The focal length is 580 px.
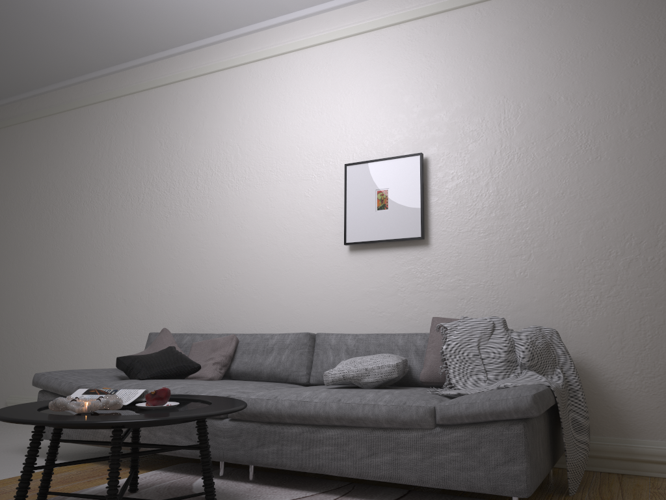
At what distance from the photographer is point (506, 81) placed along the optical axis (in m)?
3.66

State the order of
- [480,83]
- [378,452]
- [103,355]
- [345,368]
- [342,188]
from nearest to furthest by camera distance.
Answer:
[378,452] → [345,368] → [480,83] → [342,188] → [103,355]

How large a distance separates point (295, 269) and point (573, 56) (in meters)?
2.30

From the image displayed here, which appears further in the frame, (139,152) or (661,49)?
(139,152)

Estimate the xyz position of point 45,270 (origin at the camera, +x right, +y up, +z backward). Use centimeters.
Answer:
(-295, -19, -547)

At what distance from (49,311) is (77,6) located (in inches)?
107

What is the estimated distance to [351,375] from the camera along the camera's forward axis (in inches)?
116

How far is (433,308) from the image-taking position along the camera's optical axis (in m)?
3.68

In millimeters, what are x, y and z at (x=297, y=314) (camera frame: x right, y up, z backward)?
(-419, -455, -4130)

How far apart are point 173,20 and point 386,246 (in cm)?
254

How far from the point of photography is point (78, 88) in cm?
561

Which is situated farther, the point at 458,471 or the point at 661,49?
the point at 661,49

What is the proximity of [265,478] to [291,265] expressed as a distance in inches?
65.8

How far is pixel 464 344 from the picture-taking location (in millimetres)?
3027

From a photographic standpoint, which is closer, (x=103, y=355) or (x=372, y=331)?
(x=372, y=331)

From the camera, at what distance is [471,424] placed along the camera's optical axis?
235 cm

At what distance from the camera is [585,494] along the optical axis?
2661 mm

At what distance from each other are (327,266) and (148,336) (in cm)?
149

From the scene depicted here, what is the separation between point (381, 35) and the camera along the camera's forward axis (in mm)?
4128

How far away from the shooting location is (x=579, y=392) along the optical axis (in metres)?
2.92

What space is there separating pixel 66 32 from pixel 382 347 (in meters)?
3.73

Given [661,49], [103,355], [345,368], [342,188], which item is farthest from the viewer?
[103,355]

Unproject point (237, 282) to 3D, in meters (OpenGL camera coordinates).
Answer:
(-0.91, -0.24, -4.41)
